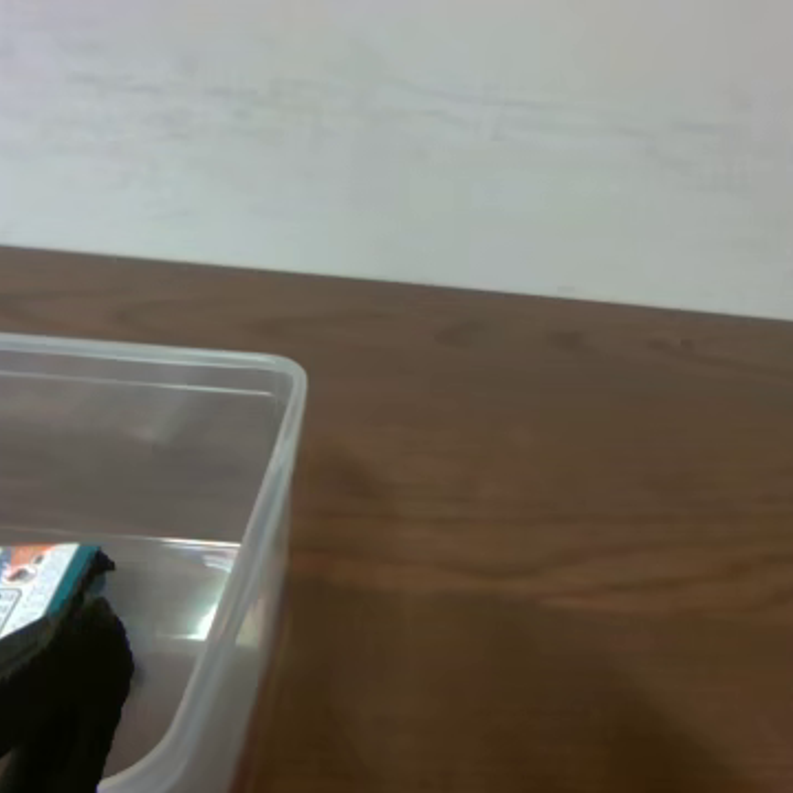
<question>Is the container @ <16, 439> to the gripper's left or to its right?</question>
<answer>left</answer>
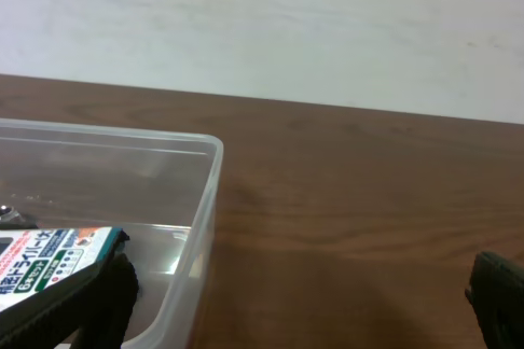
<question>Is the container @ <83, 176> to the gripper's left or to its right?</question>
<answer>left</answer>
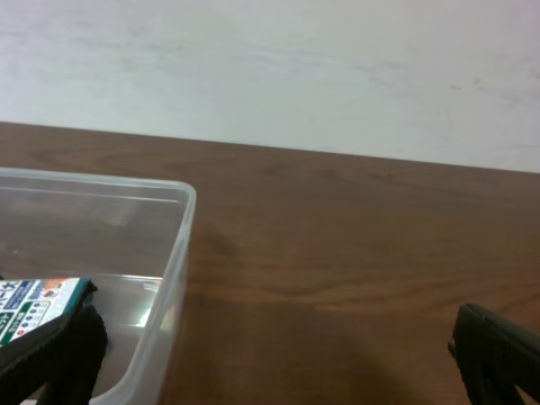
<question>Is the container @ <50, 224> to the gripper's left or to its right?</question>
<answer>left</answer>
